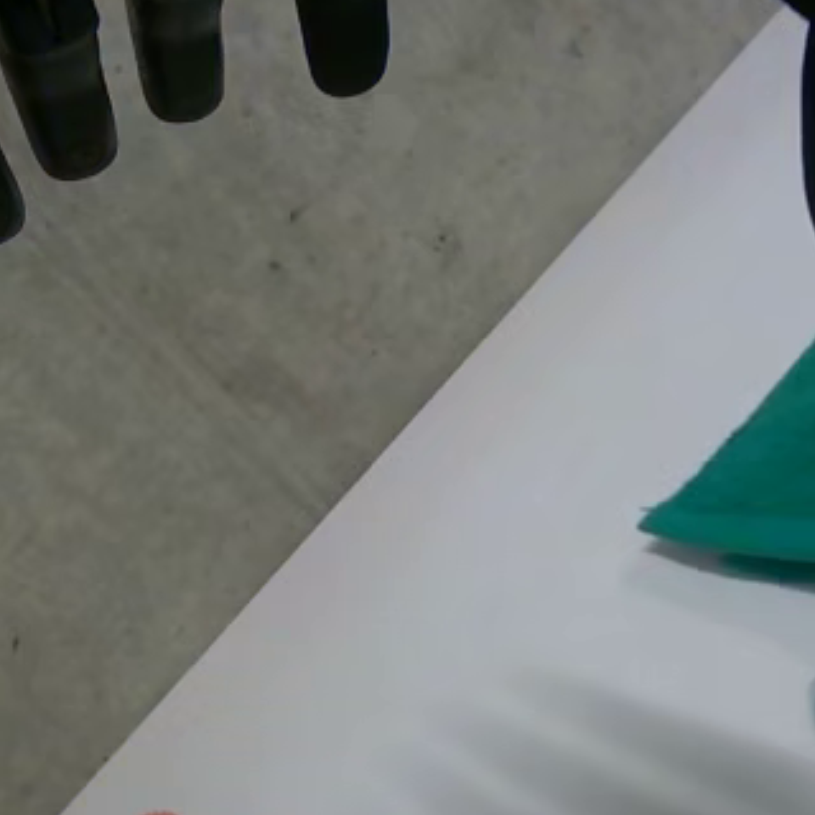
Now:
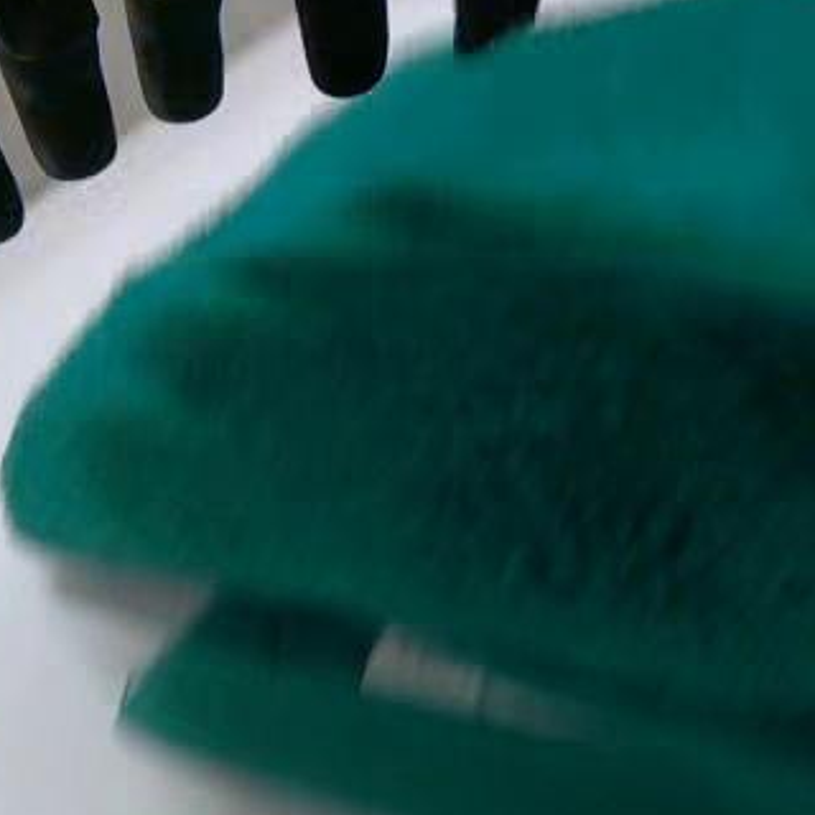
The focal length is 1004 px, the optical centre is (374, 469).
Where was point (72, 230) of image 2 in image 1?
[517, 395]
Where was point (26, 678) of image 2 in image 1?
[731, 722]
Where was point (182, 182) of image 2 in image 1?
[612, 338]
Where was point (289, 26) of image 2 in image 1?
[629, 185]
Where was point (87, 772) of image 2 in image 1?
out of view
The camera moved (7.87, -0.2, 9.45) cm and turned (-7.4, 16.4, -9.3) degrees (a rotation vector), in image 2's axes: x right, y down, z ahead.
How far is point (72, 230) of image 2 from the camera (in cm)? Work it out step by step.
Match in image 1: (517, 395)
Lens distortion: small
With the camera's turn undone = (517, 395) rotated by (7.4, -16.4, 9.3) degrees = (250, 264)
Shift in x = 250 - 72 = 178 px
Pixels from centre = 250 - 374 = -124 px
Depth = (focal length × move right - pixels from centre × move ahead) / shift = (1004 × 7.87 - (-124) × 9.45) / 178 = (7901.48 - (-1171.8)) / 178 = 9073.28 / 178 = 51.0 cm
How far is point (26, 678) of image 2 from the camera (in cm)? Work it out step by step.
Match in image 1: (731, 722)
Lens distortion: small
With the camera's turn undone = (731, 722) rotated by (7.4, -16.4, 9.3) degrees = (394, 606)
Shift in x = 394 - 26 = 368 px
Pixels from centre = 394 - 374 = 20 px
Depth = (focal length × move right - pixels from centre × move ahead) / shift = (1004 × 7.87 - 20 × 9.45) / 368 = (7901.48 - 189) / 368 = 7712.48 / 368 = 21.0 cm
